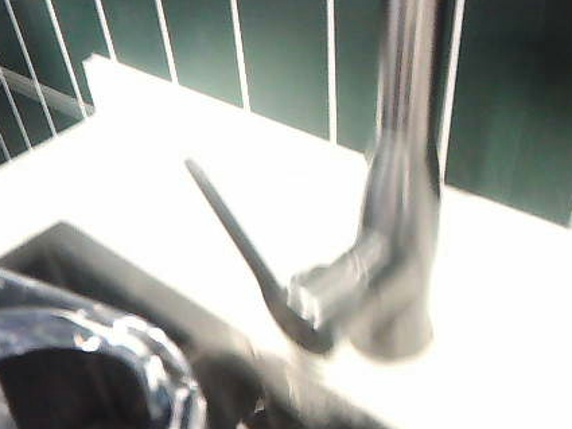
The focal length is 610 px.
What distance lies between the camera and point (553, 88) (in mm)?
295

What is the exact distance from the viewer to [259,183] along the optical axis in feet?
1.57

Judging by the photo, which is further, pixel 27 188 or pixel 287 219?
pixel 27 188

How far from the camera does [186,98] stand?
1.620ft

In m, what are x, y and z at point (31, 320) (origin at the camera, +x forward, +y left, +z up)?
(0.124, 0.052, -0.022)

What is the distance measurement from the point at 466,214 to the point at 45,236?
29.3 cm

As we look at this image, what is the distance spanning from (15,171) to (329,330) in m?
0.37

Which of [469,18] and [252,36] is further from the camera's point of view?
[252,36]

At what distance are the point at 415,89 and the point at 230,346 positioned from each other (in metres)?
0.19

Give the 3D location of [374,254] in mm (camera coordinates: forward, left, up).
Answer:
(281, -41, -18)

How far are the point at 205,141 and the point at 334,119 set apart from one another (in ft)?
0.47

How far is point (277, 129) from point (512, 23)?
19.1 cm

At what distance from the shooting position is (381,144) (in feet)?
0.87

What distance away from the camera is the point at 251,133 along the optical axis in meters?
0.46

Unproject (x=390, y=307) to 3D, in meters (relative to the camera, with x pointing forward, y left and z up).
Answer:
(0.295, -0.050, -0.045)

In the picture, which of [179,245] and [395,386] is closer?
[395,386]

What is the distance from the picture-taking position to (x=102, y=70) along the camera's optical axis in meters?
0.55

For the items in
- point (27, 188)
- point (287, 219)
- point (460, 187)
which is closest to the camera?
point (460, 187)

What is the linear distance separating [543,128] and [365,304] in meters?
0.13

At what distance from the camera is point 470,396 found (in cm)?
32.4

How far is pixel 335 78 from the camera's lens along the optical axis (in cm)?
37.9

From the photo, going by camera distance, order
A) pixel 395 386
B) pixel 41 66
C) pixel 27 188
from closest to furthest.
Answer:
pixel 395 386
pixel 27 188
pixel 41 66

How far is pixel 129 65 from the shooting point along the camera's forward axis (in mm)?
522
